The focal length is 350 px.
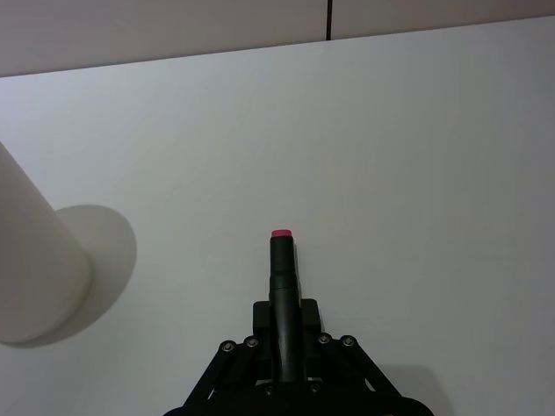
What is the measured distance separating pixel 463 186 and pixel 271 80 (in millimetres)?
177

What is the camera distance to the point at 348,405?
106mm

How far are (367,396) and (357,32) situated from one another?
0.32 metres

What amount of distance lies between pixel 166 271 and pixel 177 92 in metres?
0.17

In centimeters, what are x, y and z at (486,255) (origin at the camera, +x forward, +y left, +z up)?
(19.5, -11.8, -2.7)

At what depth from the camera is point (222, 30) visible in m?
0.32

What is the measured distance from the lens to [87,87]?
0.32 meters

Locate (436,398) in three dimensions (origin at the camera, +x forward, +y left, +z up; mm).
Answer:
(156, -73, -87)

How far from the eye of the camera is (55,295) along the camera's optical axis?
0.554 feet

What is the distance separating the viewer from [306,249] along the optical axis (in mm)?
205

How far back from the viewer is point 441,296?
183 millimetres

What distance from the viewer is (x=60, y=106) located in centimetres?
30.1

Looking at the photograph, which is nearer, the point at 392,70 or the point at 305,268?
the point at 305,268

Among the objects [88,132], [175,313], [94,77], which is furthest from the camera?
[94,77]

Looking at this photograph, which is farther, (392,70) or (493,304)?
(392,70)

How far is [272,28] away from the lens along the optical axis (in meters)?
0.32

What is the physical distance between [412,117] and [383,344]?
0.17 meters

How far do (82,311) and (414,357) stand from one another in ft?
0.58

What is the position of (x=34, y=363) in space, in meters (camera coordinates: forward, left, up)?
(0.177, 0.126, -0.081)

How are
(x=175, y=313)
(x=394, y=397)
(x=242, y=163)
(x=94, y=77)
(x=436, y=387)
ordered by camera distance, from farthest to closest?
1. (x=94, y=77)
2. (x=242, y=163)
3. (x=175, y=313)
4. (x=436, y=387)
5. (x=394, y=397)

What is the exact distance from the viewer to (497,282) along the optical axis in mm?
186

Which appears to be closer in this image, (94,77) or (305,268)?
(305,268)

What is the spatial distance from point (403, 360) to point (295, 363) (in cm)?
5.9
